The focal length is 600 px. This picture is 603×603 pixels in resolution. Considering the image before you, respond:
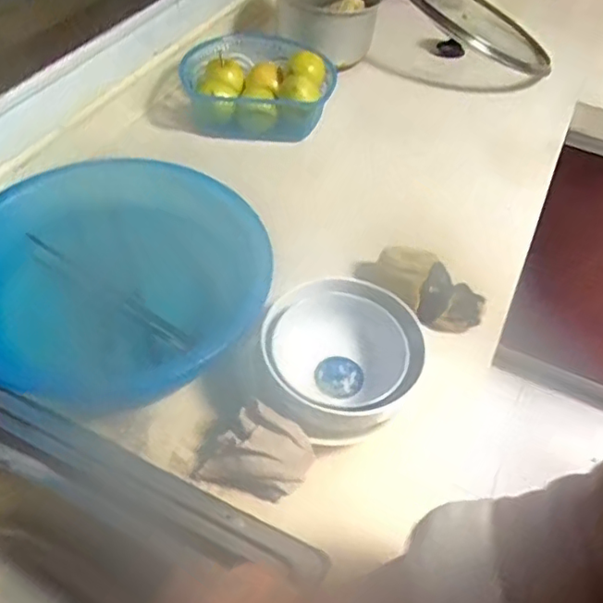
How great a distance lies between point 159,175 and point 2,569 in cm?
45.9

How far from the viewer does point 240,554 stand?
0.514m

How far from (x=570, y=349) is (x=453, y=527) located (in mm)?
1247

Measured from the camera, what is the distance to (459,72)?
3.430ft

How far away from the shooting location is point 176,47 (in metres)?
0.940

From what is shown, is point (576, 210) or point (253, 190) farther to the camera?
point (576, 210)

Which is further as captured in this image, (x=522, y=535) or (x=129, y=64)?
(x=129, y=64)

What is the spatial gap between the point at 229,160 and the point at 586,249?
786 mm

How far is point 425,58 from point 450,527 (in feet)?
3.004

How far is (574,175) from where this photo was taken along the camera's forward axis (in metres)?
1.154

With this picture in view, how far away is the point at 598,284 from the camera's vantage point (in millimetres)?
1279

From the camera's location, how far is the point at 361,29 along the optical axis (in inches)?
38.25

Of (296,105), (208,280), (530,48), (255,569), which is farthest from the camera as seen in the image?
(530,48)

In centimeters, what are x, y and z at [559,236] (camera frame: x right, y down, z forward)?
(54.4, -13.8, 126.8)

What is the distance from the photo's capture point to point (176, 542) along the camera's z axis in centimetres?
53.1

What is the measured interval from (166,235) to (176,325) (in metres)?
0.106

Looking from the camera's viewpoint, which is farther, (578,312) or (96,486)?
(578,312)

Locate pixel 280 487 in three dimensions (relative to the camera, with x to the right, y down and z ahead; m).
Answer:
(-0.018, 0.158, 0.510)

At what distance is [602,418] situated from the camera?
5.180 feet

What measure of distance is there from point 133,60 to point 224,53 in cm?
13.3

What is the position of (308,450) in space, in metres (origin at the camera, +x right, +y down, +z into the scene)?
(0.006, 0.128, 0.513)

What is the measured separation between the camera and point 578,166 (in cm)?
113.0

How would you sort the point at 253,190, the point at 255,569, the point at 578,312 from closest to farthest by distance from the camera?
the point at 255,569
the point at 253,190
the point at 578,312
